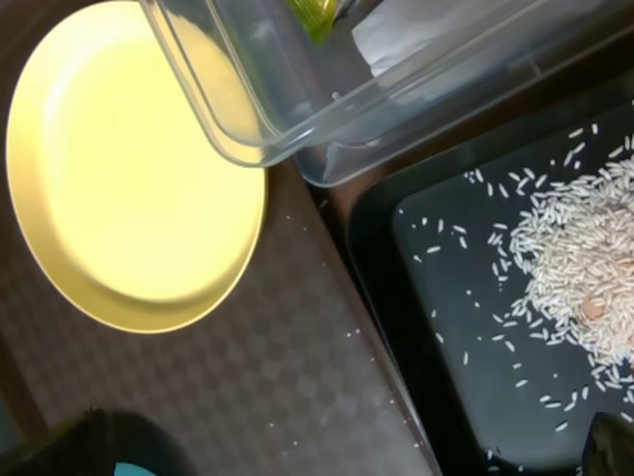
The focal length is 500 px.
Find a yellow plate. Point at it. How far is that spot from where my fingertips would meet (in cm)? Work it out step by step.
Where the fingertips would meet: at (342, 454), depth: about 9.5 cm
Yellow plate: at (139, 208), depth: about 30.4 cm
Ahead = object depth - fingertip depth = 30.4 - 9.5 = 20.9 cm
Right of the fingertips: about -12.5 cm
Down from the fingertips: about -7.4 cm
Straight-line distance = sqrt(ahead^2 + right^2 + down^2) = sqrt(20.9^2 + (-12.5)^2 + (-7.4)^2) = 25.5 cm
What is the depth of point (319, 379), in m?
0.284
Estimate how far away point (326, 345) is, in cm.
27.8
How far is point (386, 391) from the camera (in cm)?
27.0
